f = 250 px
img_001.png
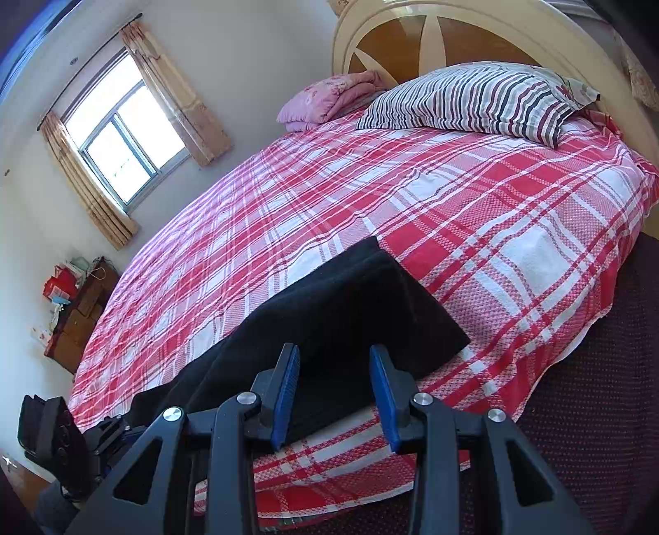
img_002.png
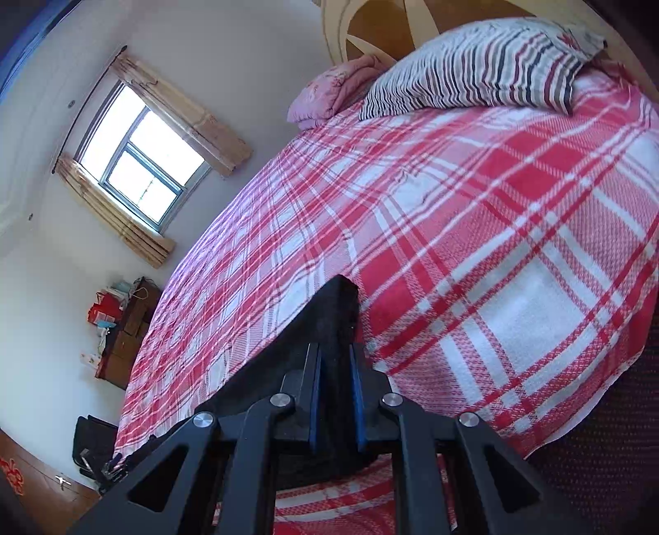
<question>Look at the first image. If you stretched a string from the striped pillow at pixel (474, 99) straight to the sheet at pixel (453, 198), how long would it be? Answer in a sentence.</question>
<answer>They're about 28.6 cm apart.</answer>
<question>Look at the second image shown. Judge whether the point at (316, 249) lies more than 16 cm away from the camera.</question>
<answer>Yep</answer>
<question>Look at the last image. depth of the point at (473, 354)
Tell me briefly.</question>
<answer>Roughly 9.9 cm.</answer>
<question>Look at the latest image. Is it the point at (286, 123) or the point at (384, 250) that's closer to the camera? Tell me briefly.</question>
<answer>Should be the point at (384, 250).</answer>
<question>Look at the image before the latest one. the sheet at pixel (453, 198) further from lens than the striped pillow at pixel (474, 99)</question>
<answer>Nope</answer>
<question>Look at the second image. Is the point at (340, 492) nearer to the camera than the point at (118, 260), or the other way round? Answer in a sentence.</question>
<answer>That's the point at (340, 492).</answer>
